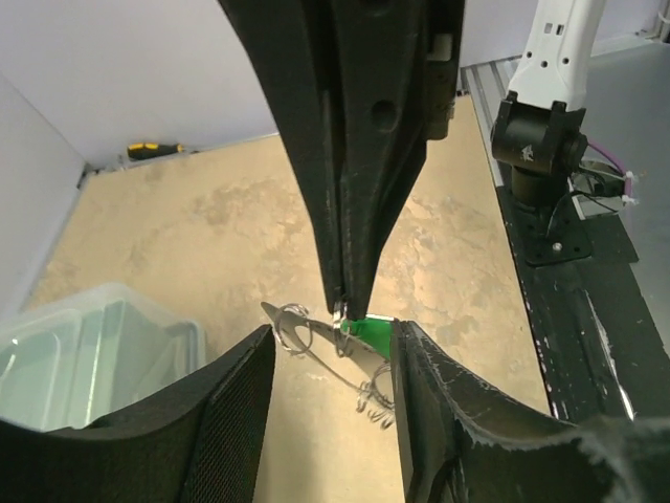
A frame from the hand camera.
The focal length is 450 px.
Work out how far pixel (x=432, y=439) is from the camera's viewpoint.
(A) 87 mm
(B) 187 mm
(A) 87 mm
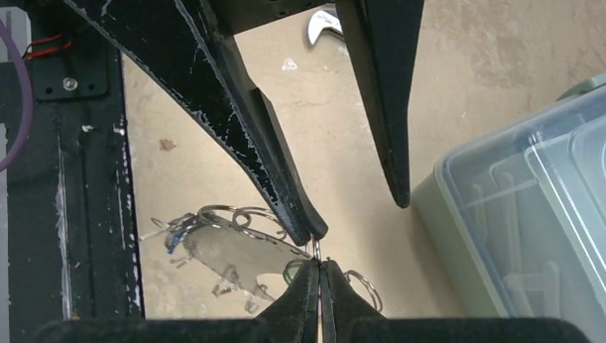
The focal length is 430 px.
Work out how far pixel (x=603, y=48) is from the camera's viewpoint.
(A) 1202 mm
(B) 2590 mm
(C) 558 mm
(C) 558 mm
